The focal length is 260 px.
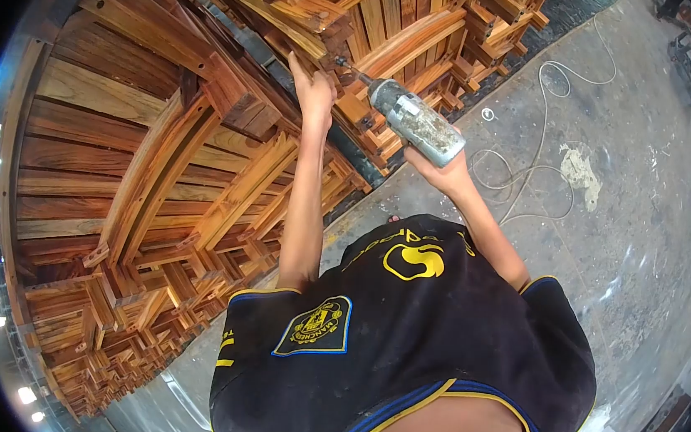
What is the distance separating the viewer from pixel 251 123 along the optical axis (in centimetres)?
29.4

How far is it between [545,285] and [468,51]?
37.00 inches

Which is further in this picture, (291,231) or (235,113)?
(291,231)

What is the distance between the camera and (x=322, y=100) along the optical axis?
36.5 cm

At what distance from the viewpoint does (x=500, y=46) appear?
0.914 m

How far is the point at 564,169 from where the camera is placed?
3.777 feet

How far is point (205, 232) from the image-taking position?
62.3cm

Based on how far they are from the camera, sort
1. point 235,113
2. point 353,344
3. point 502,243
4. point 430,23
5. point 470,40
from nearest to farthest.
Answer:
1. point 353,344
2. point 235,113
3. point 502,243
4. point 430,23
5. point 470,40

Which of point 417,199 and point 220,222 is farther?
point 417,199

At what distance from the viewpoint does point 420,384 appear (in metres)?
0.142

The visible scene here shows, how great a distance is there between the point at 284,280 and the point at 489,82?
1.570m

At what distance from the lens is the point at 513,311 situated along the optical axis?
0.209 m

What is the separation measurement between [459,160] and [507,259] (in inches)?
6.85

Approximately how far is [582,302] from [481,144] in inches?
54.65

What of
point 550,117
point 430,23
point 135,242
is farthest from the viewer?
point 550,117

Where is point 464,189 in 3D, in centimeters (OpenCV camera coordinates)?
(15.5, -3.5, 30.7)

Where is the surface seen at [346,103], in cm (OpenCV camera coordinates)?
(-0.1, -24.5, 52.2)

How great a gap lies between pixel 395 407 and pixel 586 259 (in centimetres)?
188.0

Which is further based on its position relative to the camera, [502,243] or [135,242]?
[135,242]

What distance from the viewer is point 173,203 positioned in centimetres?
46.8

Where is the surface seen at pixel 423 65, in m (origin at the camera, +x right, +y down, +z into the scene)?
(0.254, -0.504, 0.721)

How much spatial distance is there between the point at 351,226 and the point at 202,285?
86.5 cm

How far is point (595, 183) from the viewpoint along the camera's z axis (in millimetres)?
1083
